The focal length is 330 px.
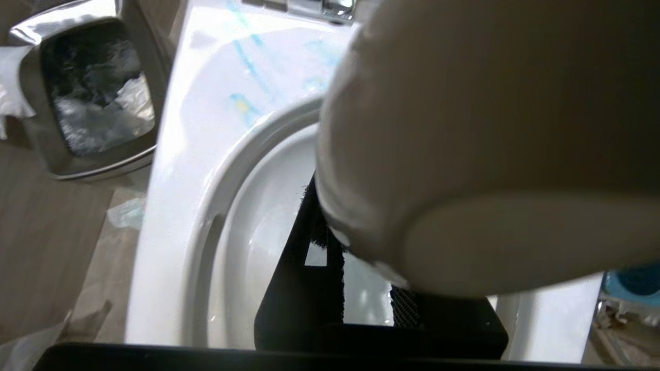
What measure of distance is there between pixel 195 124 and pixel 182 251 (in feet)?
0.35

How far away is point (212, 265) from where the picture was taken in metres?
0.33

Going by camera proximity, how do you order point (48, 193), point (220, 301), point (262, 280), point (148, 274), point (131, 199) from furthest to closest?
1. point (131, 199)
2. point (48, 193)
3. point (262, 280)
4. point (220, 301)
5. point (148, 274)

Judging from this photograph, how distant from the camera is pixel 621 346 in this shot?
613 millimetres

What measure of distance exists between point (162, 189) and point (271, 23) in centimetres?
17.1

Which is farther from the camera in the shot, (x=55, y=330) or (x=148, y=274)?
(x=55, y=330)

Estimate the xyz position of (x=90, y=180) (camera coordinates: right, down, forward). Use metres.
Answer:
(-0.306, -0.008, 0.418)

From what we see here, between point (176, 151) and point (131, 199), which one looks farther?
point (131, 199)

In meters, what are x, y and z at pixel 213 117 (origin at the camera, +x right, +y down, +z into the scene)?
(-0.100, -0.059, 0.284)

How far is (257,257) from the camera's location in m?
0.39

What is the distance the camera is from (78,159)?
0.41 meters

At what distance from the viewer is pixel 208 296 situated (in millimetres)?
326

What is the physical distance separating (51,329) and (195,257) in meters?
0.40

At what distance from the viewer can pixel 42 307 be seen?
1.978 feet

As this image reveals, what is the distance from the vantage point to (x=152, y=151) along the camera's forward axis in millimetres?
404

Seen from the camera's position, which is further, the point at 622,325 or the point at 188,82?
the point at 622,325

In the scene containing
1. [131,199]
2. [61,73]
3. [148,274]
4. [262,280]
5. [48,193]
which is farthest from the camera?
[131,199]

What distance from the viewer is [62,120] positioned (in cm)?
43.1

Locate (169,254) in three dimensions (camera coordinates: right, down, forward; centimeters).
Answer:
(-13.0, 5.6, 26.7)

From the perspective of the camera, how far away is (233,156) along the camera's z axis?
11.34 inches

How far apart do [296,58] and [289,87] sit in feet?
0.09

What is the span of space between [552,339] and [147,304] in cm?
33.0

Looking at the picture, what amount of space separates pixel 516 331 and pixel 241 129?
0.947 feet
